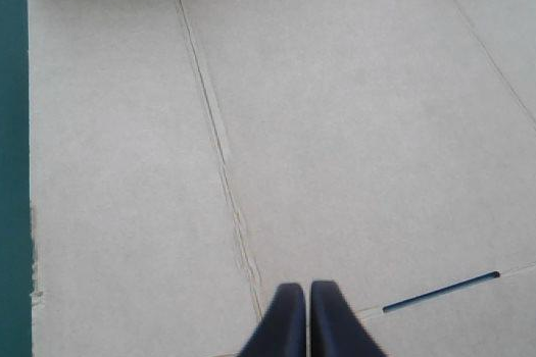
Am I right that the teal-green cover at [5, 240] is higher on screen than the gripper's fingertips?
Yes.

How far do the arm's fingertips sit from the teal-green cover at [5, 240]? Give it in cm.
24.0 centimetres.

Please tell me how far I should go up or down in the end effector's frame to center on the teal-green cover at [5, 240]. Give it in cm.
Down by 5.9 centimetres.

